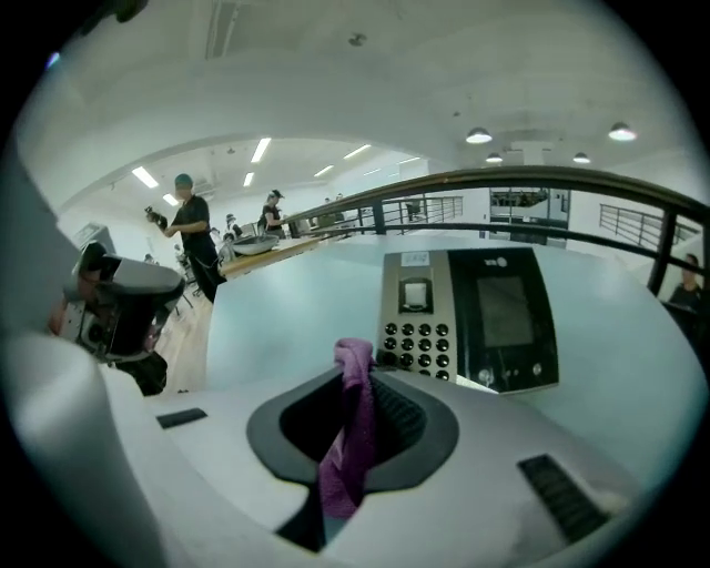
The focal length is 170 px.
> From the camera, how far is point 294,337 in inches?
9.4 inches
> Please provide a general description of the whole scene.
A wide-angle view shows a gripper in the foreground holding a piece of fabric, with a keypad device on a pale surface just beyond it. Behind this is a bright indoor space with white walls, ceiling lights and dark railings. Several people are visible in the background, including one standing on the left in dark clothing and holding an object.
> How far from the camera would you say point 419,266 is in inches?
5.9 inches
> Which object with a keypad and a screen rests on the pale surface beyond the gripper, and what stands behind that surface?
A time-clock-like device, with a dark railing behind the surface.
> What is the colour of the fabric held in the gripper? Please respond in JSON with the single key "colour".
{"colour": "purple"}
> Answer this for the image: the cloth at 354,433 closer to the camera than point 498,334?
yep
